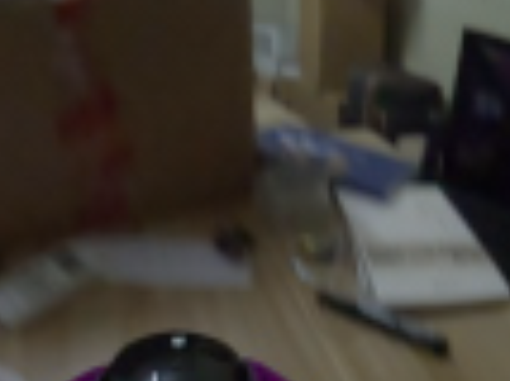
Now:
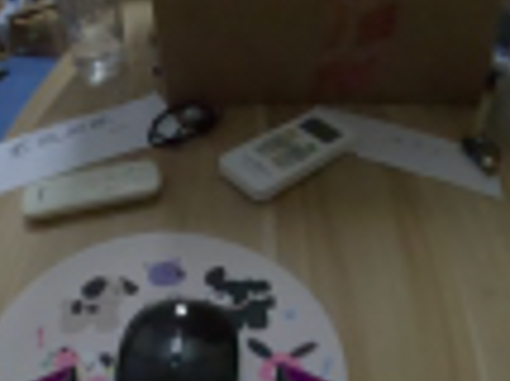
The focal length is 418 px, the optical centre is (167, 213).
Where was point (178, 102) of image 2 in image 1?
out of view
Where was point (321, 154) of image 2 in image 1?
[67, 286]
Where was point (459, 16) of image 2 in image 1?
[201, 127]
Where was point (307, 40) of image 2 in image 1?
[58, 187]
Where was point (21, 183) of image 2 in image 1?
out of view
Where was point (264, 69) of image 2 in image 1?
[30, 217]
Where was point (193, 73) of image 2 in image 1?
out of view
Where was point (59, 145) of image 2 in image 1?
out of view
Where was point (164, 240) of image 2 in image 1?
out of view
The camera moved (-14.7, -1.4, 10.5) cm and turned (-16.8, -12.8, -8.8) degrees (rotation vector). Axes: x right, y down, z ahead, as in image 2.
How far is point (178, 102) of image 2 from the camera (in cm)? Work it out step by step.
Same point in image 1: out of view, so can't triangulate
Estimated depth ~ 44.2 cm
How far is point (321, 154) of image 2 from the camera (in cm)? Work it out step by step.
Same point in image 1: (67, 286)
Lens distortion: too large to triangulate
Estimated depth ~ 34.9 cm
